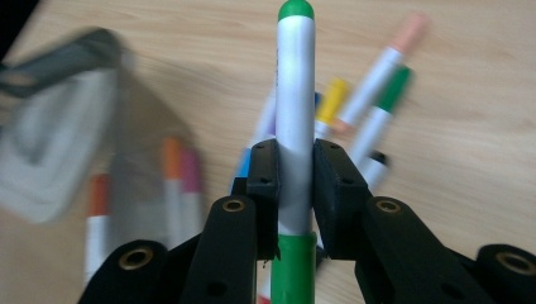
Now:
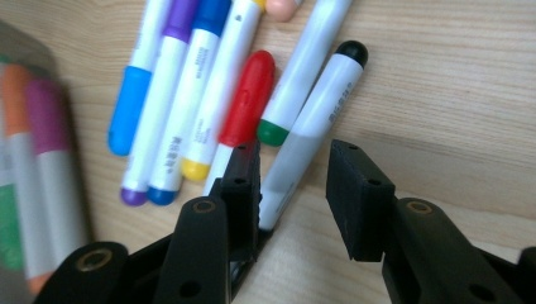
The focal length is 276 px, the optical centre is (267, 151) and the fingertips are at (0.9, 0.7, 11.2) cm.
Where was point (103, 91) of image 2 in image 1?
[225, 159]
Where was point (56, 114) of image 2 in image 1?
[190, 168]
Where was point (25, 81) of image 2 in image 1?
[179, 148]
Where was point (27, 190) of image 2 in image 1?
[176, 217]
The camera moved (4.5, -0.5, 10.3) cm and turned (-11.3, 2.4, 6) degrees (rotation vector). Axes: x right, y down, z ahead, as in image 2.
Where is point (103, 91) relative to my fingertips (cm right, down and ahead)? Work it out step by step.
In image 1: (225, 159)
Lens distortion: small
Without the rotation = (225, 159) rotated by (11.3, -2.4, -6) degrees = (211, 109)
Parallax in x = 211 - 103 = 108 px
Pixels from centre = 211 - 267 = -56 px
Depth = (focal length * move right - pixels from centre * move ahead) / parallax = (276 * 4.5 - (-56) * 10.3) / 108 = (1242 - (-576.8)) / 108 = 1818.8 / 108 = 16.8 cm
Right of the camera ≈ -10.1 cm
Down from the camera ≈ -3.7 cm
From the fingertips = (right, down, depth) - fingertips = (-10.1, -3.7, 16.8) - (0.9, 0.7, 11.2) = (-11.0, -4.4, 5.6) cm
Would closing now pinch that exact spot? no
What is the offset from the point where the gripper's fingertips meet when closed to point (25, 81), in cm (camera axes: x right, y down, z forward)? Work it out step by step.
In image 1: (179, 148)
Lens distortion: small
Without the rotation = (179, 148) rotated by (11.3, -2.4, -6) degrees = (162, 103)
Parallax in x = 162 - 25 = 137 px
Pixels from centre = 162 - 267 = -105 px
Depth = (focal length * move right - pixels from centre * move ahead) / parallax = (276 * 4.5 - (-105) * 10.3) / 137 = (1242 - (-1081.5)) / 137 = 2323.5 / 137 = 17.0 cm
Right of the camera ≈ -15.1 cm
Down from the camera ≈ -4.3 cm
From the fingertips = (right, down, depth) - fingertips = (-15.1, -4.3, 17.0) - (0.9, 0.7, 11.2) = (-16.0, -5.0, 5.8) cm
Would closing now pinch that exact spot? no
